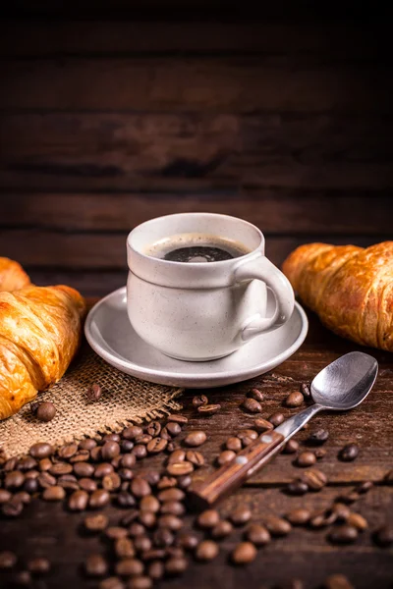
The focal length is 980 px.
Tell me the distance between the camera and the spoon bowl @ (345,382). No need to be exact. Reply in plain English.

The spoon bowl @ (345,382) sits about 59 cm away.

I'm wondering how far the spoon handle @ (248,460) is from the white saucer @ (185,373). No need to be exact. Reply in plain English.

My estimate is 8 cm.

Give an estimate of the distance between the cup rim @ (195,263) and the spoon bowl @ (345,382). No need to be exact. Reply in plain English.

~12 cm

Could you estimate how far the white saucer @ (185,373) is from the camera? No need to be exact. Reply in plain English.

Roughly 57 cm from the viewpoint.

